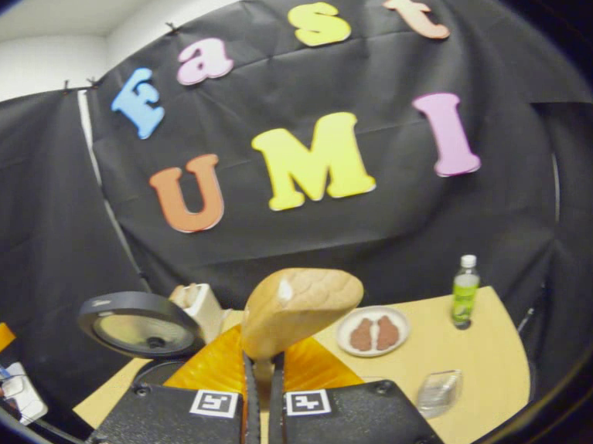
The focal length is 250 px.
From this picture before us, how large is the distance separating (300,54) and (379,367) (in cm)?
108.2

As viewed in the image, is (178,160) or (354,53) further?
(178,160)

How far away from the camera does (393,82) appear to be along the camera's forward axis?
2.142ft

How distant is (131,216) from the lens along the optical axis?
0.914m

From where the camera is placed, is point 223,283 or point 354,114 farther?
point 223,283

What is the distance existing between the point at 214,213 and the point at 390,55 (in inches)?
36.15

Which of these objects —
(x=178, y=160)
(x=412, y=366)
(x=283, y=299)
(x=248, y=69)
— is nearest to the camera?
(x=283, y=299)

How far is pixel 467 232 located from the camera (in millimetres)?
710

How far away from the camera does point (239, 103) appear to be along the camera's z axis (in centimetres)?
77.1

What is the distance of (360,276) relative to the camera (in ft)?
2.773

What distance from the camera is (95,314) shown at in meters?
0.266

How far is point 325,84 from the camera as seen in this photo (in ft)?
2.314

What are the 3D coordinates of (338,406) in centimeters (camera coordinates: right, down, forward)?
(1.6, 6.4, 5.6)

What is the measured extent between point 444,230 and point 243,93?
87.0 cm

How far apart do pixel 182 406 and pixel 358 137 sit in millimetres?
812

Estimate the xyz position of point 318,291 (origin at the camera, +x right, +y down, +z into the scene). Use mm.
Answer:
(7, 25, 77)

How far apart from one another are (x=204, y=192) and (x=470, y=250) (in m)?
0.993

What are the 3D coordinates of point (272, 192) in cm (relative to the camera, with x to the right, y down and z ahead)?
(-8.0, -11.3, 83.9)

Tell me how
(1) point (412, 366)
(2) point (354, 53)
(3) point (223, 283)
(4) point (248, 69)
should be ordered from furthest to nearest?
(3) point (223, 283) > (4) point (248, 69) > (2) point (354, 53) > (1) point (412, 366)

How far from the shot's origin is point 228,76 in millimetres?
739

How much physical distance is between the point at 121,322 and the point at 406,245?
0.826 metres

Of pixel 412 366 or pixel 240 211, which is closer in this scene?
pixel 412 366

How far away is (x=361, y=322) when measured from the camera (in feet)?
2.149
